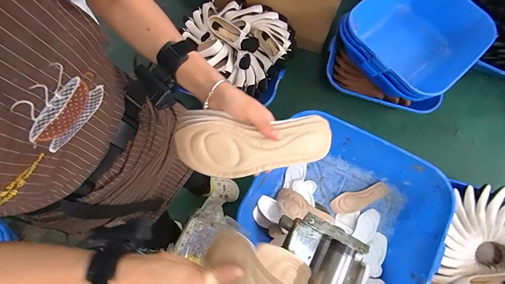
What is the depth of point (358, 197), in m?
0.903
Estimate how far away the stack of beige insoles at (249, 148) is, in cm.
34.9
